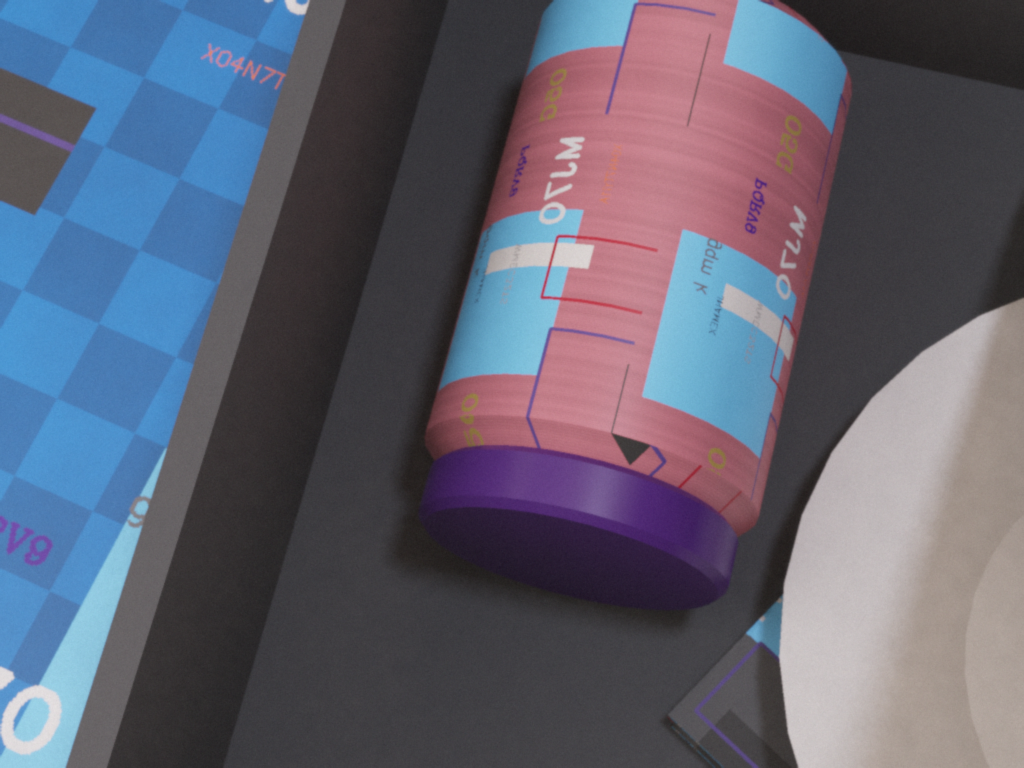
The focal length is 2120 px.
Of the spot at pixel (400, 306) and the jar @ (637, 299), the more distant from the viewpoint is the spot at pixel (400, 306).
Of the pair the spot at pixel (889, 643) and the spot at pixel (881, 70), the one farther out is the spot at pixel (881, 70).
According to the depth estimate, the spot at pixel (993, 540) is 518 mm from the camera.
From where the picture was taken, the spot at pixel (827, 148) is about 510 mm away.
